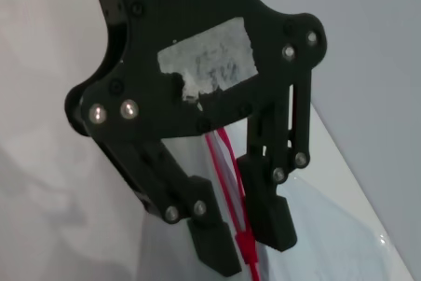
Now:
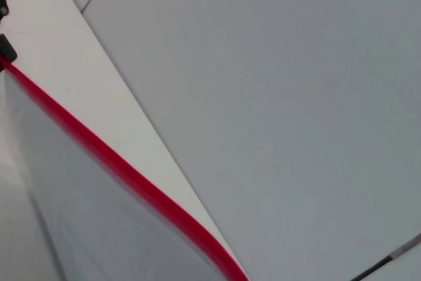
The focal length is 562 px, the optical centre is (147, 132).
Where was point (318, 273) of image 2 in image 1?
out of view
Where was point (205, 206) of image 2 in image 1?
[379, 219]
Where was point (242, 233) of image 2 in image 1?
out of view
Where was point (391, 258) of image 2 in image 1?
out of view
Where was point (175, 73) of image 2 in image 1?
[357, 63]
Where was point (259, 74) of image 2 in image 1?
out of view
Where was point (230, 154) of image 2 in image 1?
[420, 163]
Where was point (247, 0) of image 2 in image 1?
out of view
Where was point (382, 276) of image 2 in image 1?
out of view
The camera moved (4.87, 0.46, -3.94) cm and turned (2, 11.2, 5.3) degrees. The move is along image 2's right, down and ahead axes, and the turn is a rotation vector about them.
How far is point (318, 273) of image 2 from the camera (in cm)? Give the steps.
Same point in image 1: out of view, so can't triangulate
Depth: about 46.1 cm
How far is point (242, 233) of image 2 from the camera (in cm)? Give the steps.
Same point in image 1: out of view, so can't triangulate
Depth: about 51.2 cm
